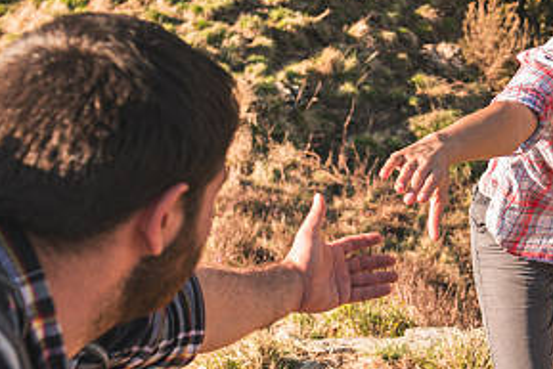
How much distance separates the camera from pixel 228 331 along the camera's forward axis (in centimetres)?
209

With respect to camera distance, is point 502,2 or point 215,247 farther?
point 502,2

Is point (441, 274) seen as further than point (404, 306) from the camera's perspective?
Yes

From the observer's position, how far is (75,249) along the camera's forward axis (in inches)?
52.0

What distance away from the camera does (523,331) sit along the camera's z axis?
7.26ft

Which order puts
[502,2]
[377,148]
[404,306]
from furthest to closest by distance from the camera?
[502,2], [377,148], [404,306]

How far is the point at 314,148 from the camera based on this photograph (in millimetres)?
6523

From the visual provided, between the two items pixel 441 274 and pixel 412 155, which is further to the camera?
pixel 441 274

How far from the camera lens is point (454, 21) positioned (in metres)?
7.88

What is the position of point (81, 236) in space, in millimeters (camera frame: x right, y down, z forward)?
(-356, 95, 1301)

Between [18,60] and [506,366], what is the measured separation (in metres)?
1.68

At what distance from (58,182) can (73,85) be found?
180 mm

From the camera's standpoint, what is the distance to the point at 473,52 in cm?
746

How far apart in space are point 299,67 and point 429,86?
4.31 ft

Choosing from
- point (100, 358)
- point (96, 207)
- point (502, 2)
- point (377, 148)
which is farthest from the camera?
point (502, 2)

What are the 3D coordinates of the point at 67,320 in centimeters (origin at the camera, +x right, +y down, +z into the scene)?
(-40, 26, 135)

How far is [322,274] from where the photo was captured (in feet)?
7.26

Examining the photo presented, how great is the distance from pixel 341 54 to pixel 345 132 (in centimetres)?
95

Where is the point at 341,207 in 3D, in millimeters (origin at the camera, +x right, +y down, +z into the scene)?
(540, 195, 5959)

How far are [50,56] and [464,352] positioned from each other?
2370 mm

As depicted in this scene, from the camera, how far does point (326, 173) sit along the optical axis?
6225 mm

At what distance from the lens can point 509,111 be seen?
81.1 inches

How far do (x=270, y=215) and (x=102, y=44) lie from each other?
435 cm
